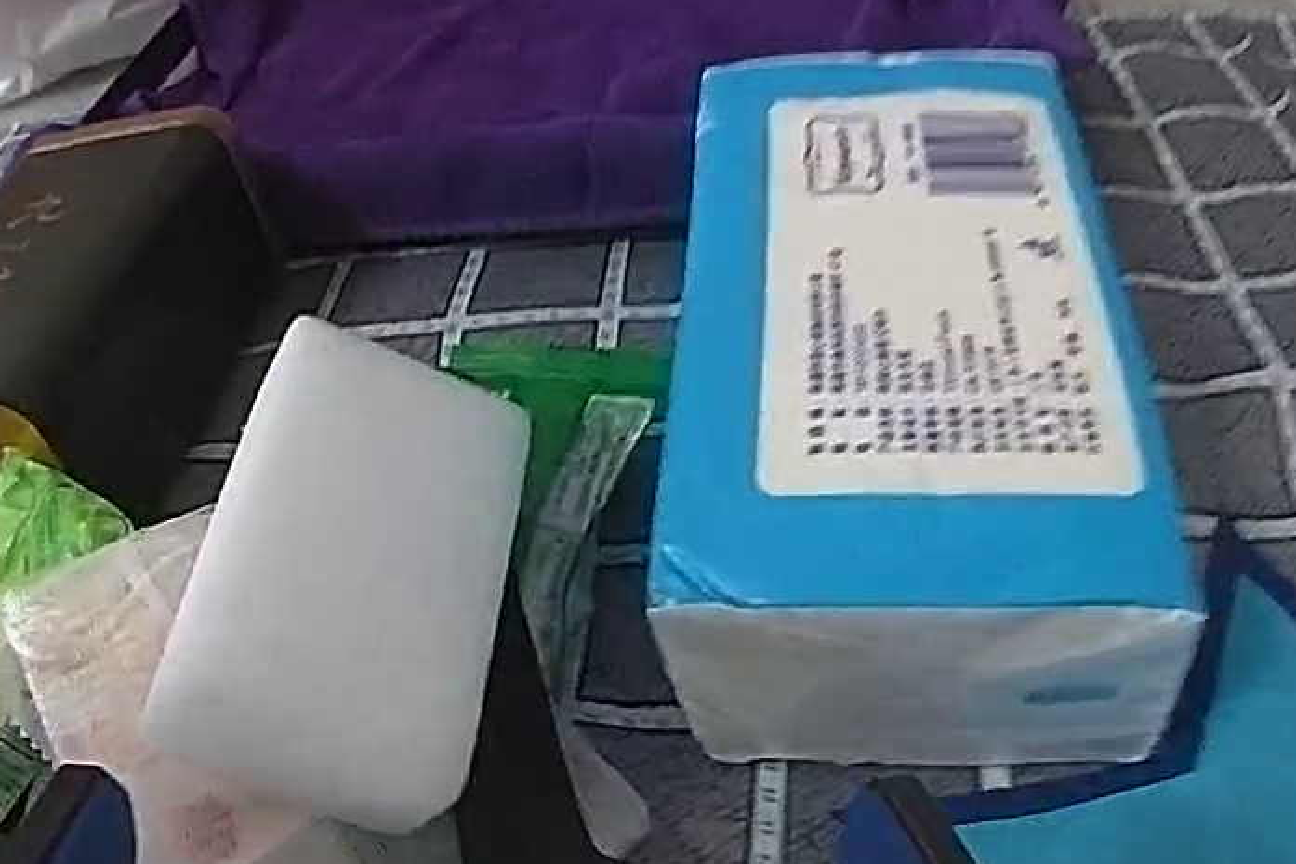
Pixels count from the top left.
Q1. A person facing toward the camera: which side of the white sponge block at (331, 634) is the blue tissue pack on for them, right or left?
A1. left

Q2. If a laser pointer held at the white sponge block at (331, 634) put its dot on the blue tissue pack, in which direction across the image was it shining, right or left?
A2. right

